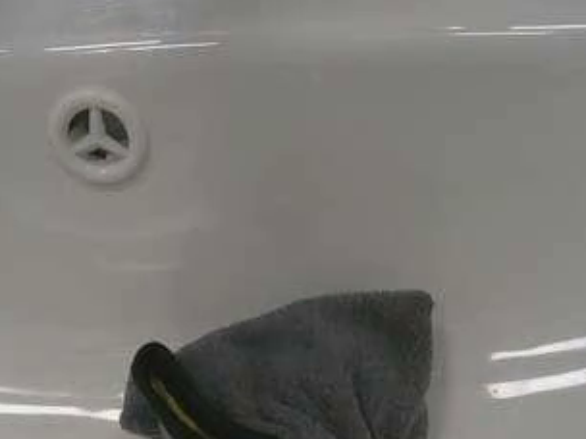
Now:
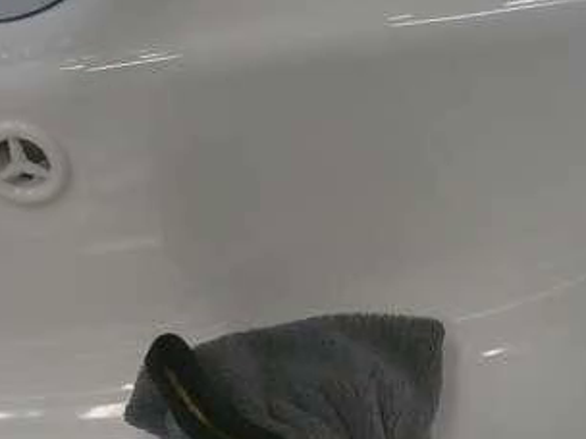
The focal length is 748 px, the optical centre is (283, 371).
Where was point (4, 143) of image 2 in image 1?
[85, 112]
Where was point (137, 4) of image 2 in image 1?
out of view
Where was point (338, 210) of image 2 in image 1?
[423, 226]
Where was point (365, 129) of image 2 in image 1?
[465, 141]
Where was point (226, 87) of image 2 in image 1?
[325, 80]
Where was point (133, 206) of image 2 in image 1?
[207, 198]
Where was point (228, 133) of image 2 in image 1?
[320, 130]
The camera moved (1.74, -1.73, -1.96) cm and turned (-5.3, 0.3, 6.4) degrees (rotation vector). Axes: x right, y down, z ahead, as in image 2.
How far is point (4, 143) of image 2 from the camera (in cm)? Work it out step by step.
In image 1: (85, 112)
Lens distortion: small
With the camera's turn undone = (85, 112) rotated by (5.3, -0.3, -6.4) degrees = (41, 57)
Parallax in y = 57 - 143 = -86 px
Pixels from centre = 57 - 371 = -314 px
Depth = (focal length × move down - pixels from centre × move ahead) / parallax = (748 × (-1.73) - (-314) × (-1.96)) / (-86) = (-1294.04 - 615.44) / (-86) = -1909.48 / (-86) = 22.2 cm
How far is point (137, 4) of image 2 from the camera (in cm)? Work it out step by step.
In image 1: out of view, so can't triangulate
Estimated depth ≈ 23.0 cm
